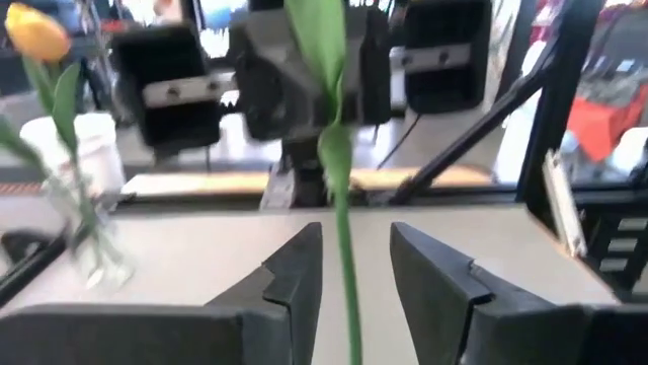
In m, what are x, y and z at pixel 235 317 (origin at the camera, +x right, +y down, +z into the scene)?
(-0.010, 0.014, 0.036)

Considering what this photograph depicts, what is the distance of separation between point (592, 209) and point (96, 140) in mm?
2327

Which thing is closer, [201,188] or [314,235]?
[314,235]

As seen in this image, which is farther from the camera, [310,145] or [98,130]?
[98,130]

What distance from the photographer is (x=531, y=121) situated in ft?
1.638

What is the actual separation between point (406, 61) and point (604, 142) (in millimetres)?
2406

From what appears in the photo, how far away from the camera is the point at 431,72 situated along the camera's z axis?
184 millimetres

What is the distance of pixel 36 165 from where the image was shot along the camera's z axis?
1.047 ft

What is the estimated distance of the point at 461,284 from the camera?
2.54 inches

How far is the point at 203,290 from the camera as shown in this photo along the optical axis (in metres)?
0.395

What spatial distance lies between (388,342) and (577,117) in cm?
233.9

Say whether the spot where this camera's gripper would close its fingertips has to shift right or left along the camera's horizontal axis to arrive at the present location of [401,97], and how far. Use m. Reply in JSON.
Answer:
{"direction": "right", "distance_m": 0.034}

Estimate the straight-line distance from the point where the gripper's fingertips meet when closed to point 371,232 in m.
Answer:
0.387

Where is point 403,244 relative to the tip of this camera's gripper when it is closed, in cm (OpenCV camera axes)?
(1.1, -0.3, -1.9)

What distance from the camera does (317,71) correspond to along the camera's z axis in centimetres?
10.8

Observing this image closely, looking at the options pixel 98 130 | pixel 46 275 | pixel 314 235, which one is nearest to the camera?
pixel 314 235

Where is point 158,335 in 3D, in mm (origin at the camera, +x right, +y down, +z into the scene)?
(-18, 16, 35)

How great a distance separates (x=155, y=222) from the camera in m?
0.527

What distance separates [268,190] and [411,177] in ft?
0.815

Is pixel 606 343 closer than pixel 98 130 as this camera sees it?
Yes

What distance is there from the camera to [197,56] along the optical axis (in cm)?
16.0

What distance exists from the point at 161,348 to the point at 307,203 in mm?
503

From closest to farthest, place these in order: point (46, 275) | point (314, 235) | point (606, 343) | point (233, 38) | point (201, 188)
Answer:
point (606, 343) < point (314, 235) < point (233, 38) < point (46, 275) < point (201, 188)

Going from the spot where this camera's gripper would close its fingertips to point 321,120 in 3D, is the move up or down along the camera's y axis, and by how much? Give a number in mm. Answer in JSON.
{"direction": "up", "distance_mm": 41}

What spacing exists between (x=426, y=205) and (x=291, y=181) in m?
0.241

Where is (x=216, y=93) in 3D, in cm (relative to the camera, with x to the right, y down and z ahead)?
(-5.5, -4.6, 16.4)

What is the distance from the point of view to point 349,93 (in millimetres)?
148
